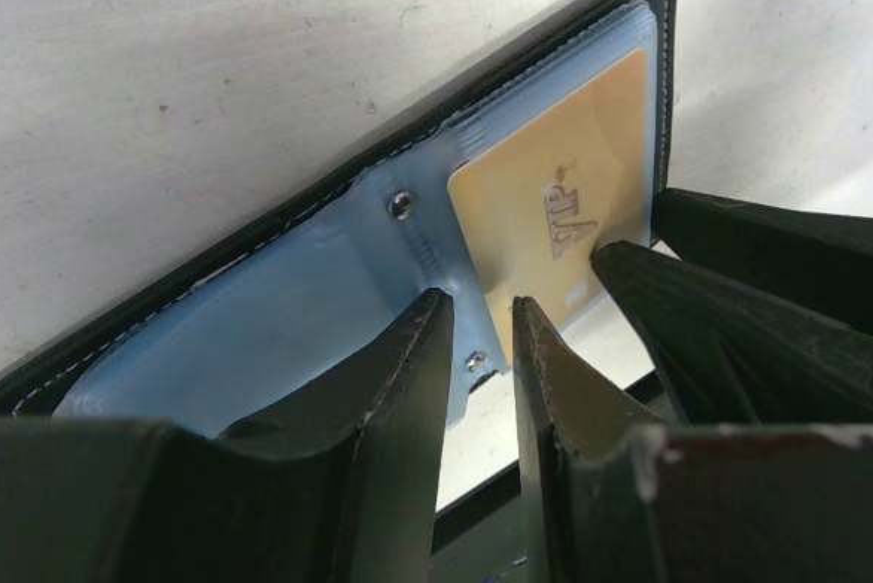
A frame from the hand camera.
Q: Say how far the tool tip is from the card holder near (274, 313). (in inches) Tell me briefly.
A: My estimate: 2 in.
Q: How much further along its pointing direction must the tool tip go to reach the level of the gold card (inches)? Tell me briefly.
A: 1 in ahead.
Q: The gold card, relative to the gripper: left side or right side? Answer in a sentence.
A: The answer is right.
